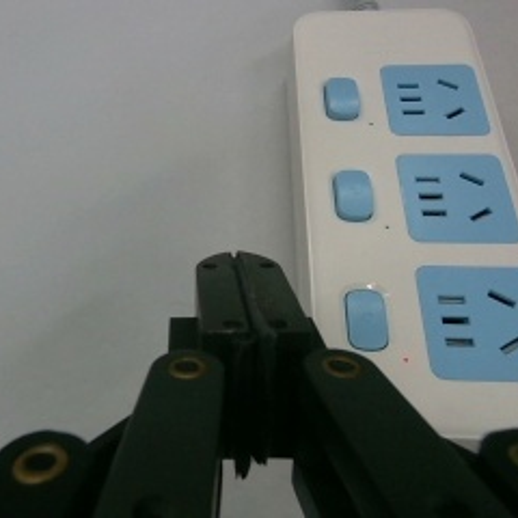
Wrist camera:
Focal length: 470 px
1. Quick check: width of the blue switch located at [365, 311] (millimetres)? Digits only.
11
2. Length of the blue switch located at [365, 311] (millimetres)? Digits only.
18
